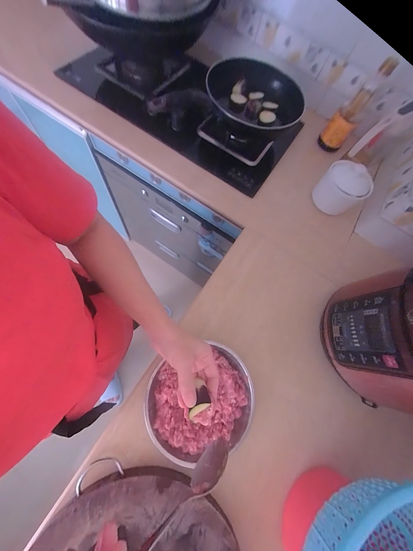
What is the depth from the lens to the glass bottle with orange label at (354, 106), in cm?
57.6
